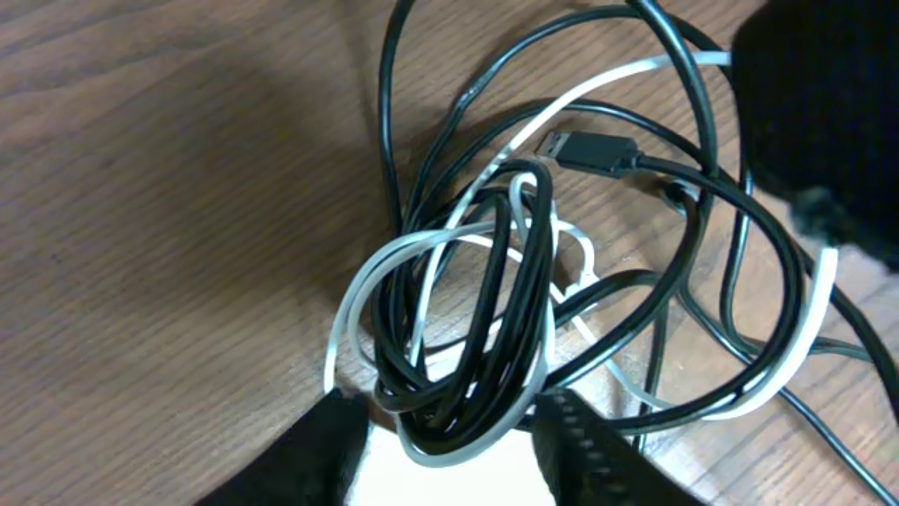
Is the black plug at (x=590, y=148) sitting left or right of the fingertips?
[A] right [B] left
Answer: [A] right
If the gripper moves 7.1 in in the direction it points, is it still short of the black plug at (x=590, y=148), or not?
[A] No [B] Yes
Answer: [A] No
